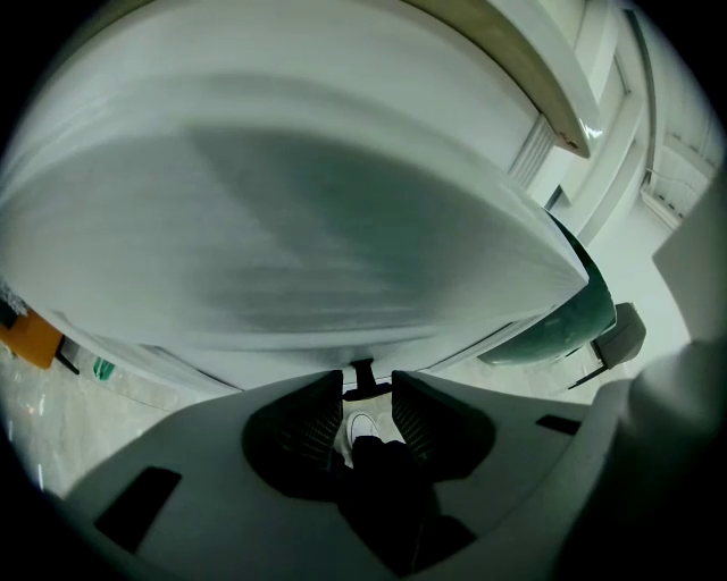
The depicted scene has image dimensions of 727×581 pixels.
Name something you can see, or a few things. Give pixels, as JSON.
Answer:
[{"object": "small black handle", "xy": [364, 367]}]

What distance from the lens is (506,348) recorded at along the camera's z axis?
699 millimetres

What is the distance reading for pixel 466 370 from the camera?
834mm
